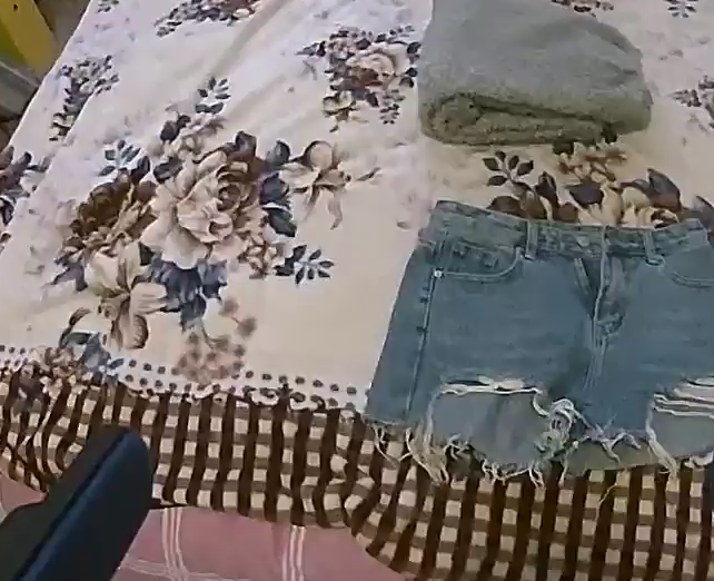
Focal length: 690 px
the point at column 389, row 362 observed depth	74.5 cm.
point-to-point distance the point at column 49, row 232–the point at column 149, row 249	18.3 cm.
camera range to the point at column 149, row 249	86.9 cm.
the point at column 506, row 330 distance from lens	74.1 cm.
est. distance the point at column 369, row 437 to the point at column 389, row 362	8.8 cm.
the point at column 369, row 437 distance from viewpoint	70.9 cm.
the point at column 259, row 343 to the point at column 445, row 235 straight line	25.5 cm.
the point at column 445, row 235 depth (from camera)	81.3 cm.
